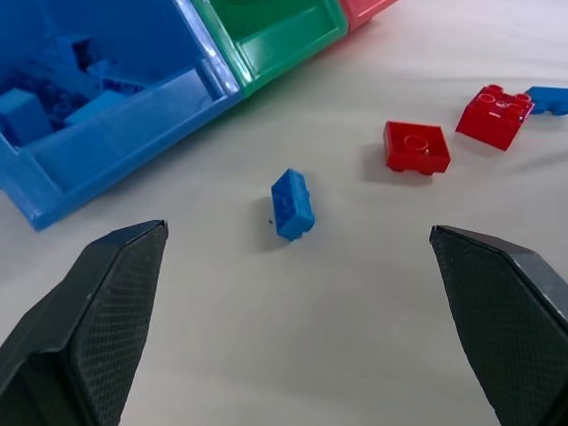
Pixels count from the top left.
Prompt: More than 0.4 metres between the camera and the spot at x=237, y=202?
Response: no

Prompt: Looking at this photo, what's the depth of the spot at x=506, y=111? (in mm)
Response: Close to 235 millimetres.

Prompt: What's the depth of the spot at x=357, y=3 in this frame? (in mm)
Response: The depth is 294 millimetres.

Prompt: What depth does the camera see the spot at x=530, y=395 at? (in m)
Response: Roughly 0.066 metres from the viewpoint.

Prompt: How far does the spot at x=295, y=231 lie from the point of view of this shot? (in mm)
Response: Approximately 179 millimetres.

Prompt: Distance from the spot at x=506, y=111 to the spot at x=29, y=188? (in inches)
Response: My estimate is 9.9 inches.

